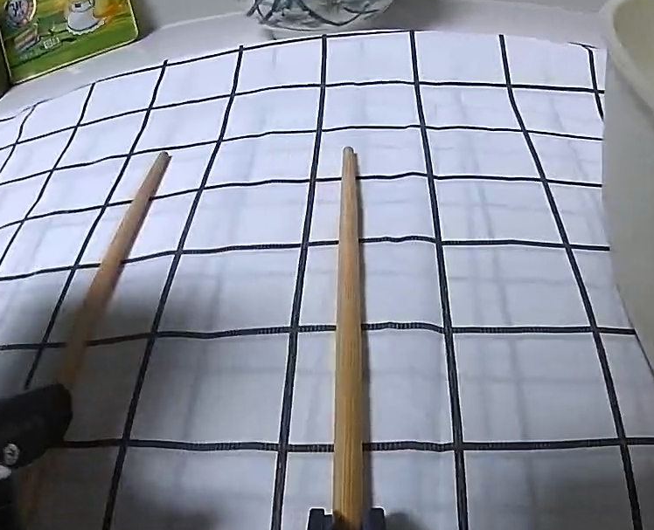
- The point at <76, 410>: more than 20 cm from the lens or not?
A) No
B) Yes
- A
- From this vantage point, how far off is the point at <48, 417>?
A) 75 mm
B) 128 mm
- B
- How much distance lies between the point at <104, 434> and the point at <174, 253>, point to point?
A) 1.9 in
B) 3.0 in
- B
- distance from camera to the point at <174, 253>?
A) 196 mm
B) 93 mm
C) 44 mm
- A
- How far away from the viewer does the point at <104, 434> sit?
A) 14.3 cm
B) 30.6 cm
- A
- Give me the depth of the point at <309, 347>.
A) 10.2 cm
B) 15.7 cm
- B
